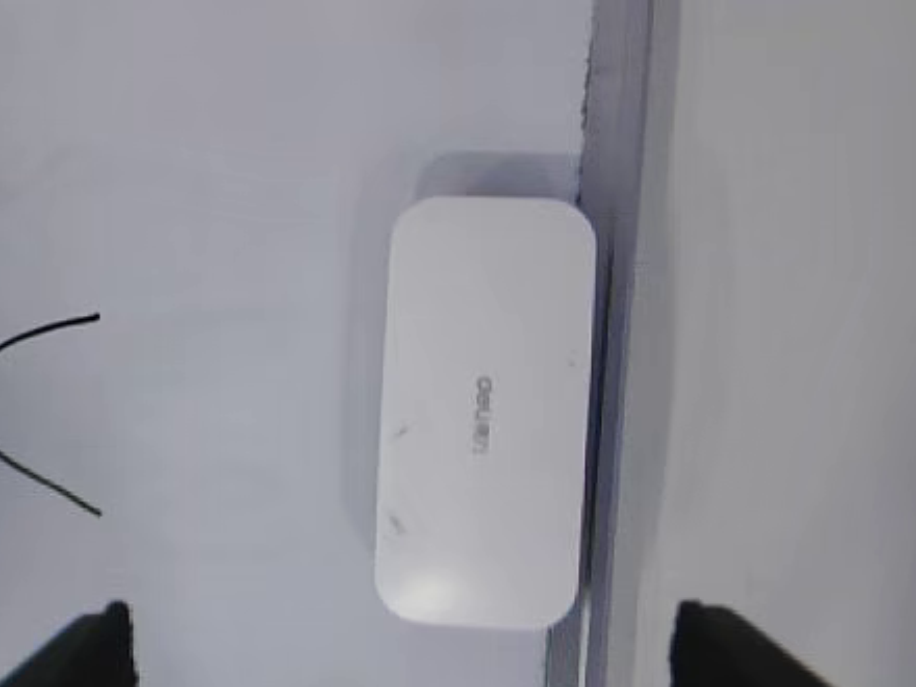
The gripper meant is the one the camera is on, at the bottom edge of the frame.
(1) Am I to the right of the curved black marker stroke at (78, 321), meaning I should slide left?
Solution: yep
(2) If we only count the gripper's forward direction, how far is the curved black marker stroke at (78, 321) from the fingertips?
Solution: roughly 239 millimetres
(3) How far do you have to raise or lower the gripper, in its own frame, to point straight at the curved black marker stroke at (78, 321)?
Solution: 27 millimetres down
